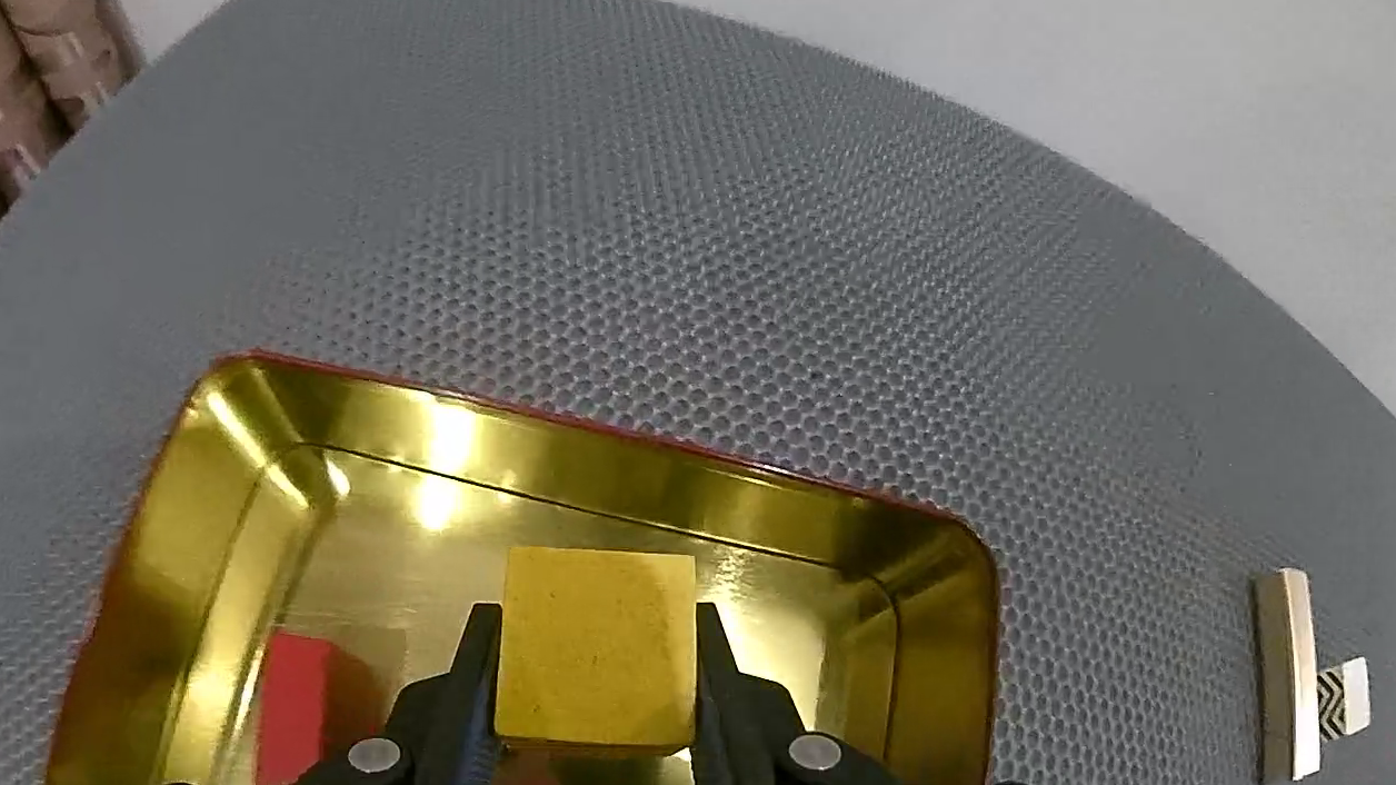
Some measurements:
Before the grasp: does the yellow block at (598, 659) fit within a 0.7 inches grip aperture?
nope
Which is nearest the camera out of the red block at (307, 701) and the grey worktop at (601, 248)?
red block
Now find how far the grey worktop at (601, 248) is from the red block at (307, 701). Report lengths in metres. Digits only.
0.160
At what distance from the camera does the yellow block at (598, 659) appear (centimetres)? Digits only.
10.4
